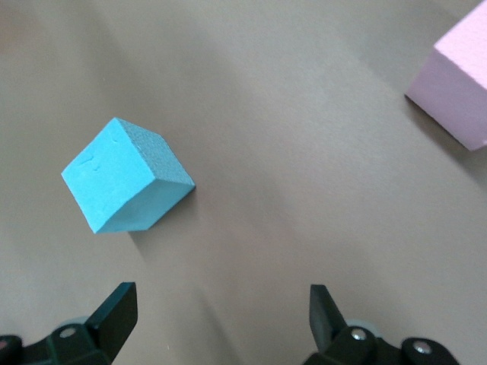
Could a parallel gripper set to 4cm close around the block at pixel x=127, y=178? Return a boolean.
false
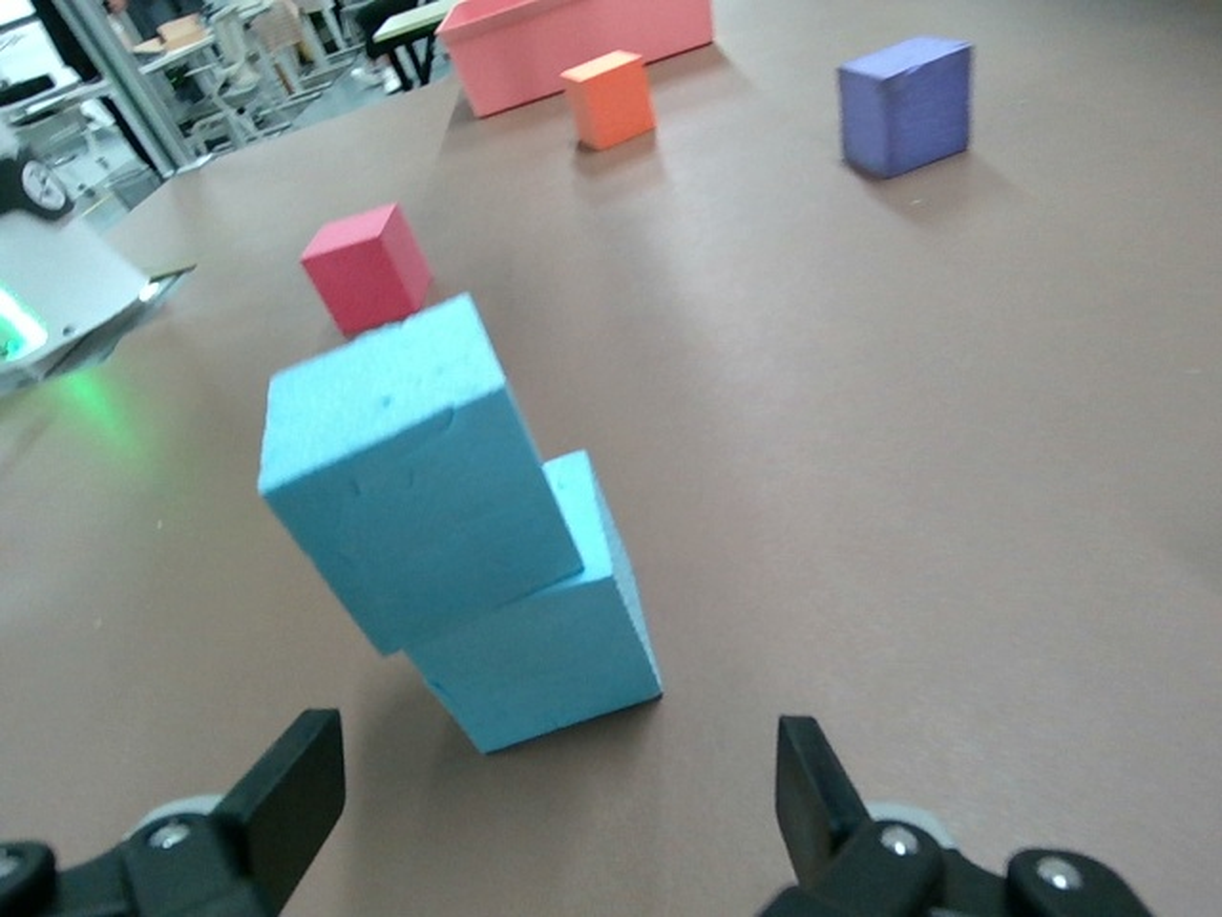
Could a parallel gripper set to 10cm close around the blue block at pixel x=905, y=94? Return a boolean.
true
